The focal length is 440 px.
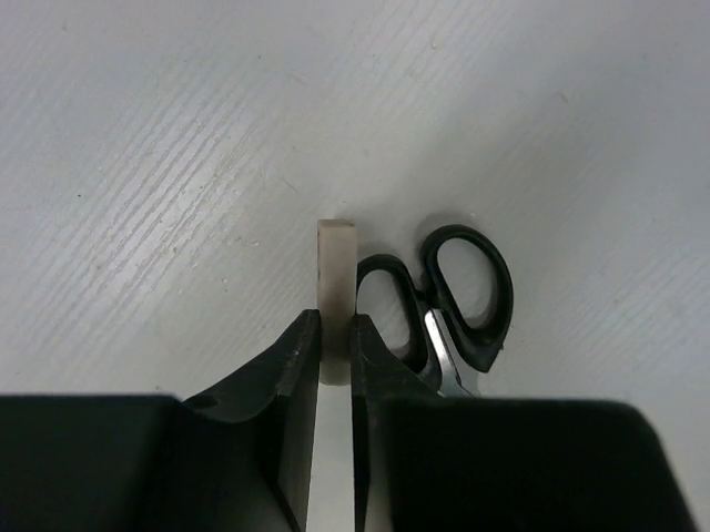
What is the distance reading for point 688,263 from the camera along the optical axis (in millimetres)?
174

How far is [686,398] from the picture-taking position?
0.19 meters

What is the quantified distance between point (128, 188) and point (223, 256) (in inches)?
1.65

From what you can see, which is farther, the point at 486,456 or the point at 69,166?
the point at 69,166

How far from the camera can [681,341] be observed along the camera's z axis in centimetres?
18.1

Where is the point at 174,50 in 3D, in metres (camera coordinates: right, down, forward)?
(-0.061, -0.077, 0.149)

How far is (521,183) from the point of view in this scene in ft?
0.54

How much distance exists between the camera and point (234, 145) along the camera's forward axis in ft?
0.51

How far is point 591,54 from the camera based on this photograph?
155 millimetres

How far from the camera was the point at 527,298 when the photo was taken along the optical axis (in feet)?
0.57

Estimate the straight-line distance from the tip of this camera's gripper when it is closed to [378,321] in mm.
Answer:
29

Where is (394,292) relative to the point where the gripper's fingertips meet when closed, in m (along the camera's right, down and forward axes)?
(0.023, -0.009, 0.021)

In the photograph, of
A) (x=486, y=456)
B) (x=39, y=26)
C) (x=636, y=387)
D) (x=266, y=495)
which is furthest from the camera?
(x=636, y=387)

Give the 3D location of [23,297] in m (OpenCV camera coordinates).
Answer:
(-0.126, 0.010, 0.165)

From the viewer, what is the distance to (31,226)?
0.523 feet

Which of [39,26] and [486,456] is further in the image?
[39,26]

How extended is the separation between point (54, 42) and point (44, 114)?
0.080ft

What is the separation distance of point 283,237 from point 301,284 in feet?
0.06

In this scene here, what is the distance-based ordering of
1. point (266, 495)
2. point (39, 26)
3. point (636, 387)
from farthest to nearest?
point (636, 387), point (39, 26), point (266, 495)

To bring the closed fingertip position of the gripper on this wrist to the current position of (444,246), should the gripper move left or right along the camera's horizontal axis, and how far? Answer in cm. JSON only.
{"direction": "right", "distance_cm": 4.2}

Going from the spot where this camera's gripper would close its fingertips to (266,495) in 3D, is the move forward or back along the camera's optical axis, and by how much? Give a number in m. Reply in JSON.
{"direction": "back", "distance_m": 0.084}

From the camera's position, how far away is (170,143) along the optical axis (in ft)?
0.51

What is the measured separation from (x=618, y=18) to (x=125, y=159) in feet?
0.60

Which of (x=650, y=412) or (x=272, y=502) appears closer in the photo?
(x=272, y=502)

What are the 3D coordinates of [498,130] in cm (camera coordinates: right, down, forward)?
(5.5, -5.3, 15.9)

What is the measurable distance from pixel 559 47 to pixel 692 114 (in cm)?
5.8

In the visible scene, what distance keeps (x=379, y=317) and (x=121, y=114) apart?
12.1 cm
